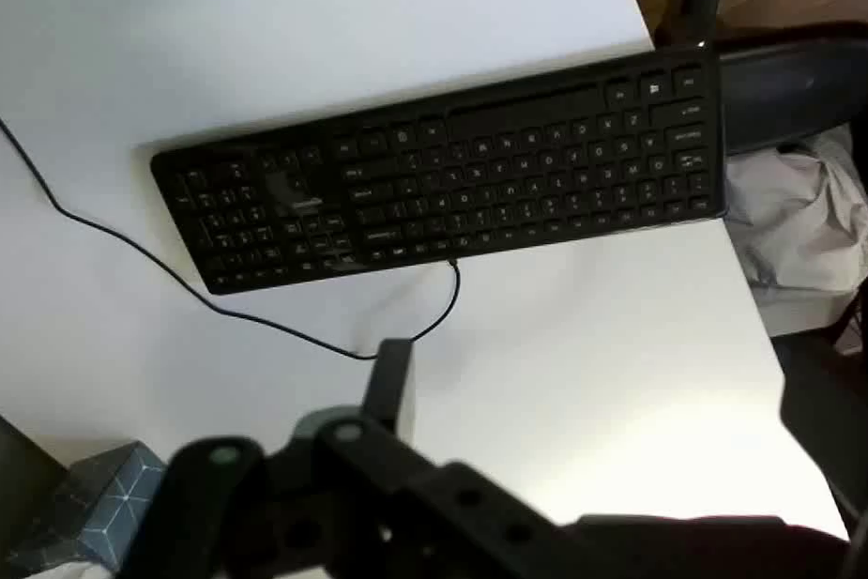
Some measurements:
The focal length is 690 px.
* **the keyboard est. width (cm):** 13
